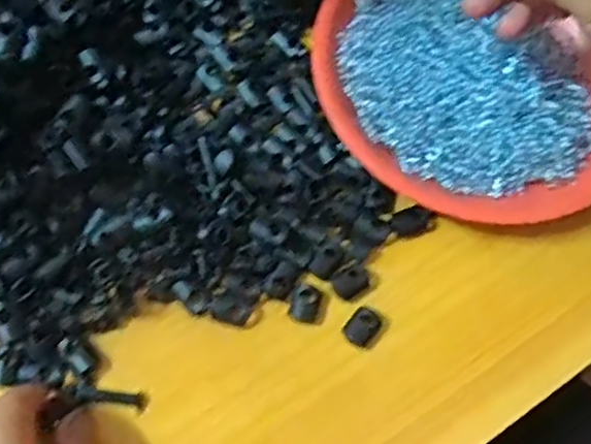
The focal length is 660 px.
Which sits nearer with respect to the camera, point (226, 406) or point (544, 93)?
point (226, 406)

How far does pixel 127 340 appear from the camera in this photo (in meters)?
0.33

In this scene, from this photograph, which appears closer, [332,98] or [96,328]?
[96,328]

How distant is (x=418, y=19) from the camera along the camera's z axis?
395mm

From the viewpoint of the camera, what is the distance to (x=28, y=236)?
32.6 cm

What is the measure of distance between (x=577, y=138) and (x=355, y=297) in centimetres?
15.6

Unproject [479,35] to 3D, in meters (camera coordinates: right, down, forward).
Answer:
(0.105, -0.106, 0.383)

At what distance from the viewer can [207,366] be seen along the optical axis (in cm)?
33.3

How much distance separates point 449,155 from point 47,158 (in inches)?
8.43

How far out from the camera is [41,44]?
0.33m

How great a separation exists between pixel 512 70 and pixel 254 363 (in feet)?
0.70

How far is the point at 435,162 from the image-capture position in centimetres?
36.9

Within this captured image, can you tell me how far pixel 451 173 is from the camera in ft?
1.20

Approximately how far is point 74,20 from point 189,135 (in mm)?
83

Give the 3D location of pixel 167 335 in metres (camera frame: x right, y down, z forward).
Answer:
(-0.066, 0.058, 0.337)

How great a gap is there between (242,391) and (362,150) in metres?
0.14

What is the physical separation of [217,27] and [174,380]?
21.1cm

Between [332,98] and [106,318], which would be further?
[332,98]

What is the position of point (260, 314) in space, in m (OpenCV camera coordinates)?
(-0.018, 0.048, 0.343)

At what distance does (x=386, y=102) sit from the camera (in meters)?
0.38

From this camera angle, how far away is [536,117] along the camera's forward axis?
37.1cm
